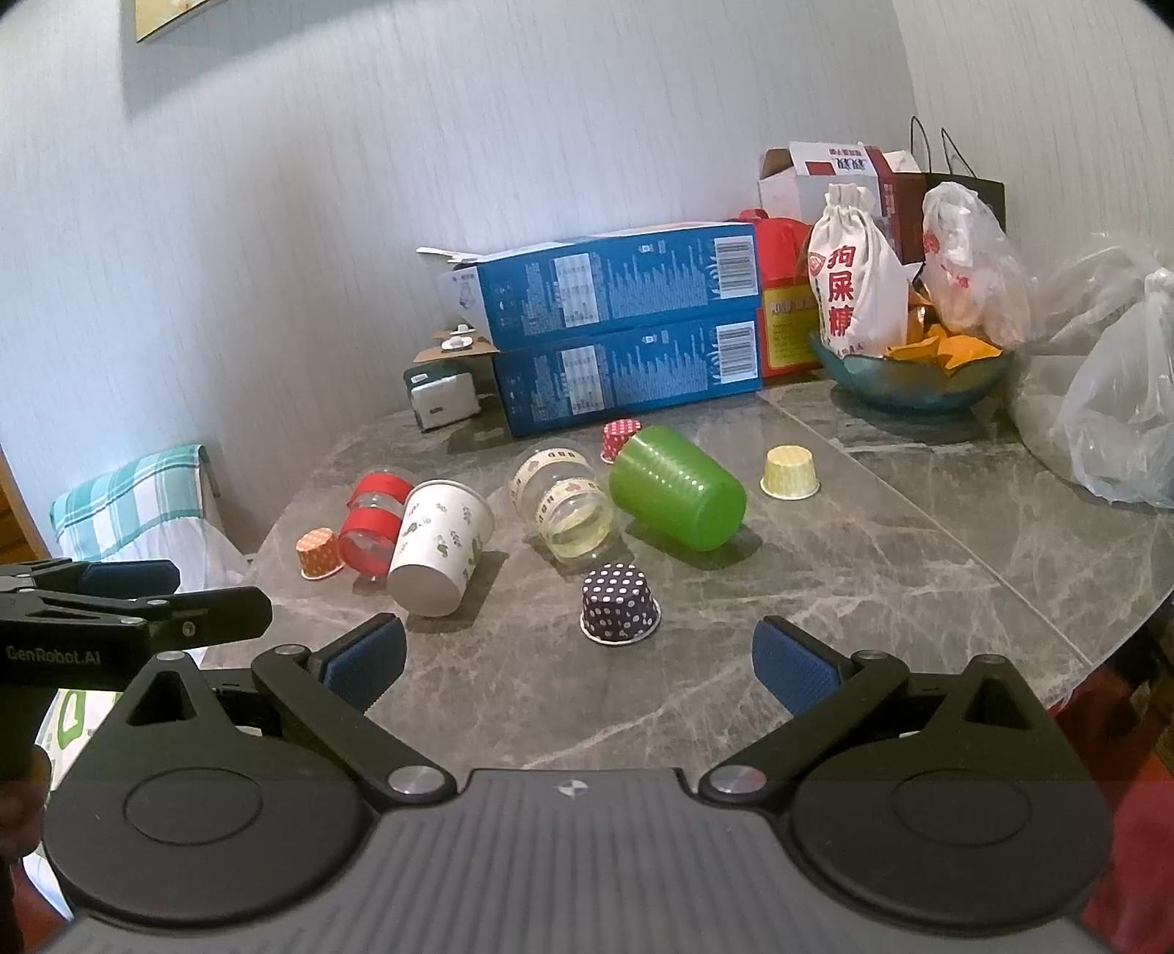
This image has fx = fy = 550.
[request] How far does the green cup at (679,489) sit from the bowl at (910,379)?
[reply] 0.274 meters
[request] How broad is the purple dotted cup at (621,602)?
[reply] 0.045 meters
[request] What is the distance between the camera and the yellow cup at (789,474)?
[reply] 0.409 meters
